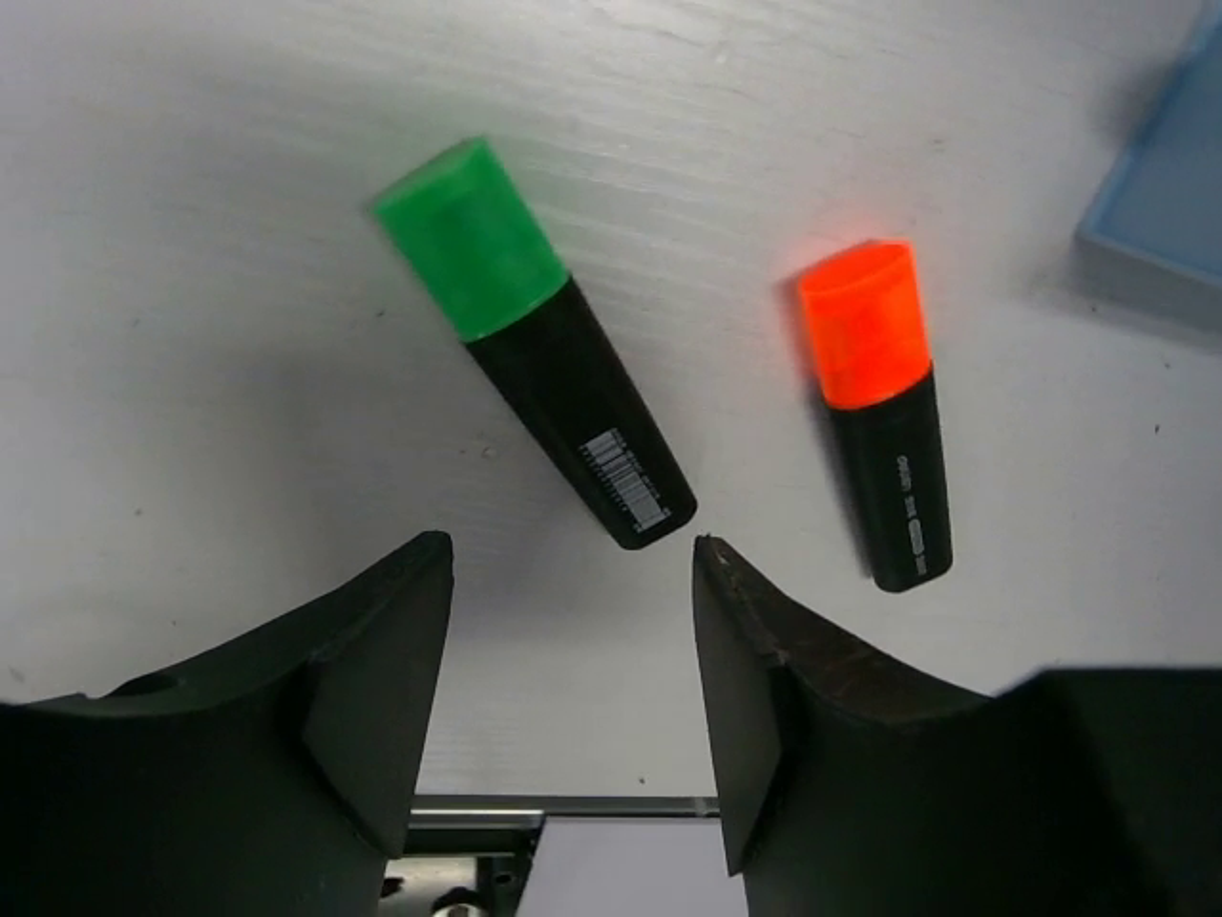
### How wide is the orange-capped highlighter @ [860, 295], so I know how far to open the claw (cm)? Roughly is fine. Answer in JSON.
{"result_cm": 3}

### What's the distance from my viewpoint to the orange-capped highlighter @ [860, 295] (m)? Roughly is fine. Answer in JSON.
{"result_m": 0.16}

